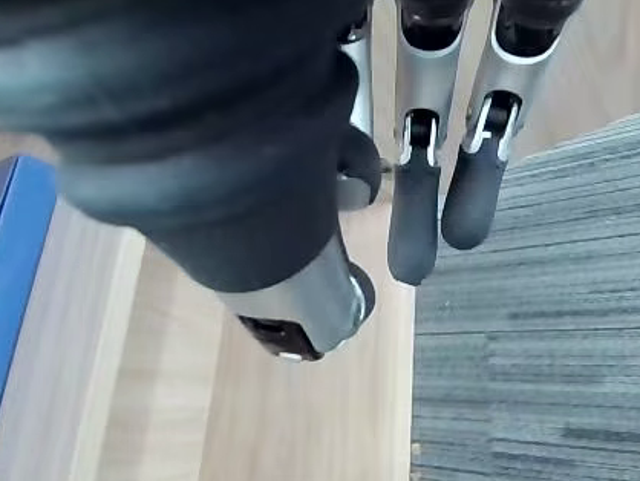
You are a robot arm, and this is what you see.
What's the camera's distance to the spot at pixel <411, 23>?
About 11.3 cm
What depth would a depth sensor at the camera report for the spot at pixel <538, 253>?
About 63.0 cm
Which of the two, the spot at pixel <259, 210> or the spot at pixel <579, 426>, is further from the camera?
The spot at pixel <579, 426>
